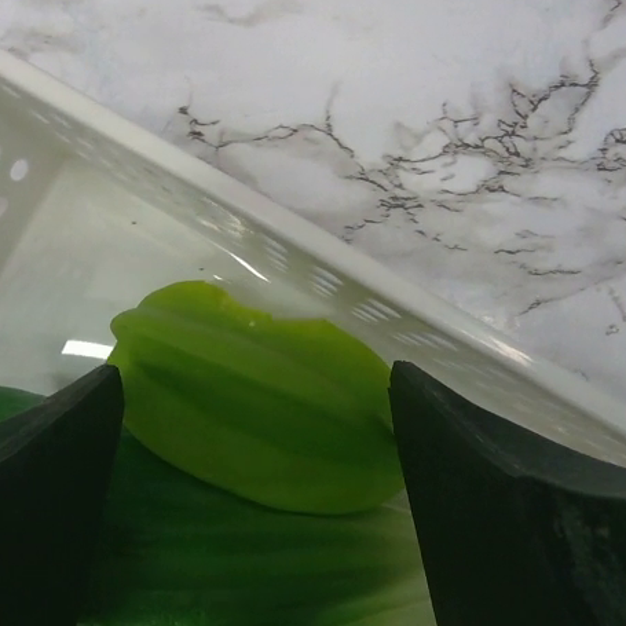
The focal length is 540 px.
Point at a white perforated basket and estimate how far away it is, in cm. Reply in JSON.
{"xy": [7, 215], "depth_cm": 18.7}
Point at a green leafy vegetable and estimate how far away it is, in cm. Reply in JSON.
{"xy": [264, 405], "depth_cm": 13.8}
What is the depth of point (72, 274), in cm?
19.8
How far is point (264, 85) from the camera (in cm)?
19.6
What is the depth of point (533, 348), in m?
0.19
